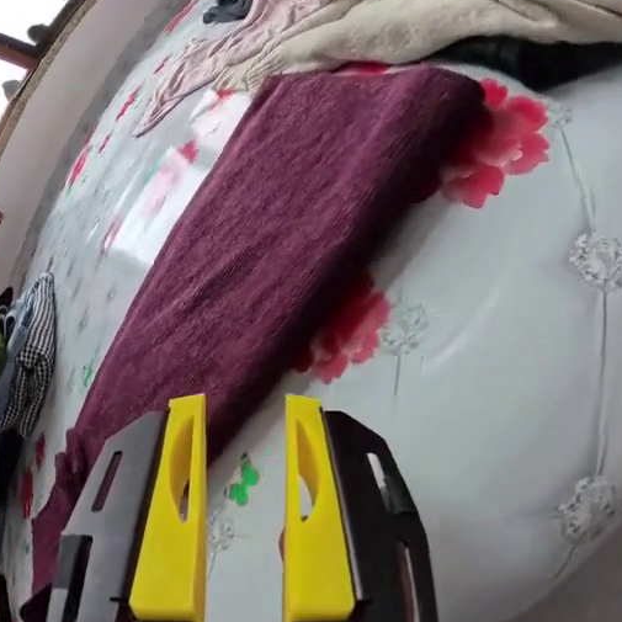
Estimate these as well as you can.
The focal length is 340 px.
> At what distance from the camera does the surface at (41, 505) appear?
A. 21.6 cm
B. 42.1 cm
B. 42.1 cm
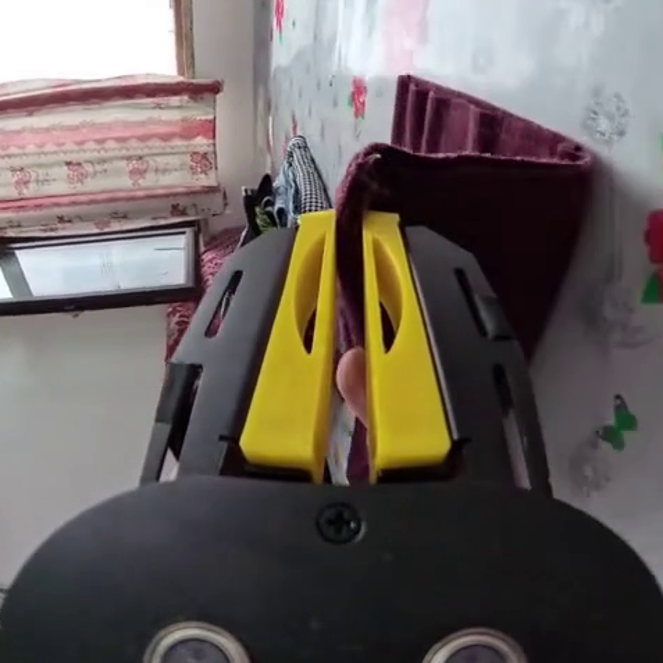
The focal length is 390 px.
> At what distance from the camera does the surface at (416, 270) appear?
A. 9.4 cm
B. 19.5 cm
A. 9.4 cm
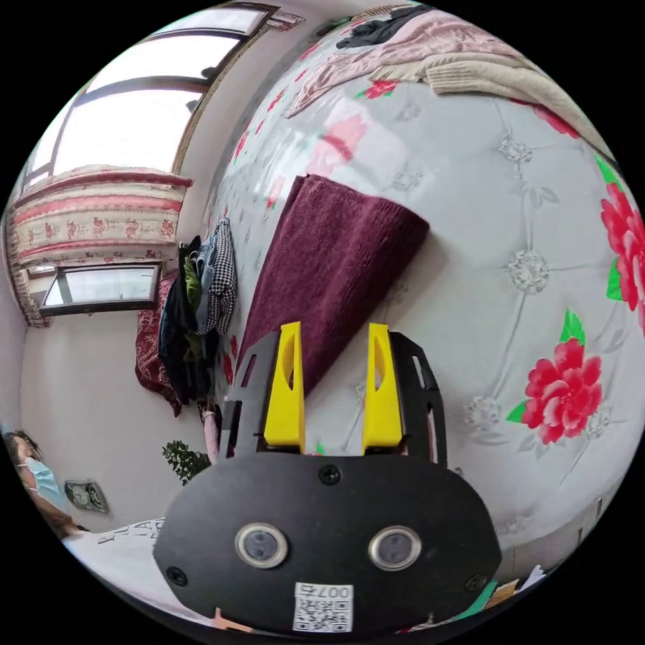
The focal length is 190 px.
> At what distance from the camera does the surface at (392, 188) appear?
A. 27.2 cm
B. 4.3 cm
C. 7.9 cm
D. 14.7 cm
D. 14.7 cm
